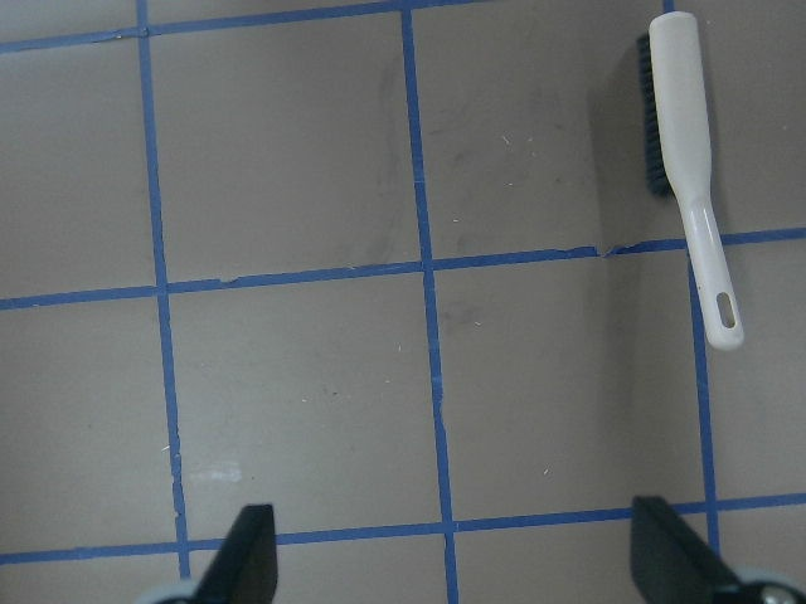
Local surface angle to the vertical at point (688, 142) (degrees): 86
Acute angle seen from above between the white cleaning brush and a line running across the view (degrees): 83
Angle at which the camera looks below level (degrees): 88
